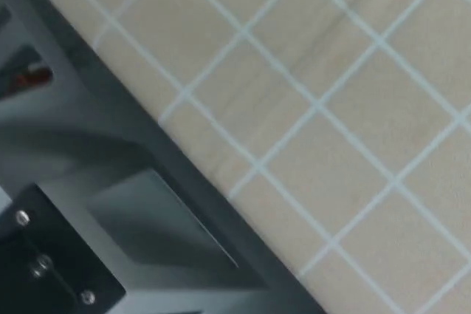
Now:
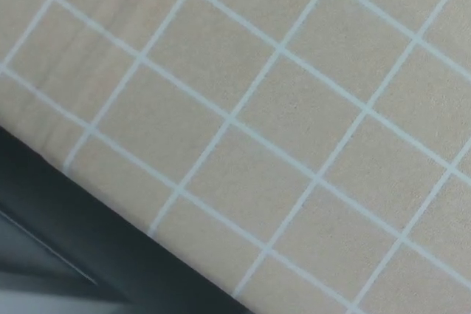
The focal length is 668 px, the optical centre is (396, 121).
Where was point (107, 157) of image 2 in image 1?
[270, 197]
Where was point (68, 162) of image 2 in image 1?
[233, 194]
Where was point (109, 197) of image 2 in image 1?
[266, 237]
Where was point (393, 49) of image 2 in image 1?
out of view
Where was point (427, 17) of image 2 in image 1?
out of view
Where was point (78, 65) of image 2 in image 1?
[257, 102]
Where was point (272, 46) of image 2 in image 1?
[451, 114]
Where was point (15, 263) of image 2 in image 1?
[170, 242]
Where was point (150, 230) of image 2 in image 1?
[299, 275]
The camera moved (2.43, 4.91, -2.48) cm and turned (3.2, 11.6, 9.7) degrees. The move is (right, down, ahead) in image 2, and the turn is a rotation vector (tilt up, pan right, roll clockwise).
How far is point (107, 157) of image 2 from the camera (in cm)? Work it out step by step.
Match in image 1: (270, 197)
Lens distortion: small
With the camera's turn undone = (270, 197) rotated by (-3.2, -11.6, -9.7) degrees = (140, 274)
Parallax in y = 274 - 157 = 117 px
Pixels from centre = 274 - 121 = 153 px
Depth = (focal length × move down - pixels from centre × move ahead) / parallax = (668 × 4.91 - 153 × (-2.48)) / 117 = (3279.88 - (-379.44)) / 117 = 3659.32 / 117 = 31.3 cm
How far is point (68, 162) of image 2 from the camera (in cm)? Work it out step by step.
Match in image 1: (233, 194)
Lens distortion: small
With the camera's turn undone = (233, 194) rotated by (-3.2, -11.6, -9.7) degrees = (98, 279)
Parallax in y = 279 - 162 = 117 px
Pixels from centre = 279 - 121 = 158 px
Depth = (focal length × move down - pixels from centre × move ahead) / parallax = (668 × 4.91 - 158 × (-2.48)) / 117 = (3279.88 - (-391.84)) / 117 = 3671.72 / 117 = 31.4 cm
